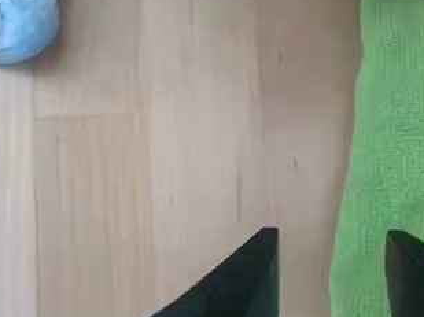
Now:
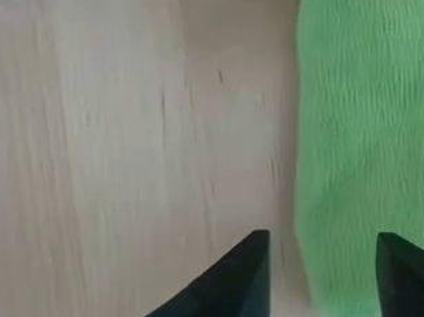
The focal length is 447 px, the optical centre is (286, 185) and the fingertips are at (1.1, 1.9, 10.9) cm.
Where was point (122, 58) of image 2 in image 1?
[204, 141]
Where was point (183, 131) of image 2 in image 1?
[253, 210]
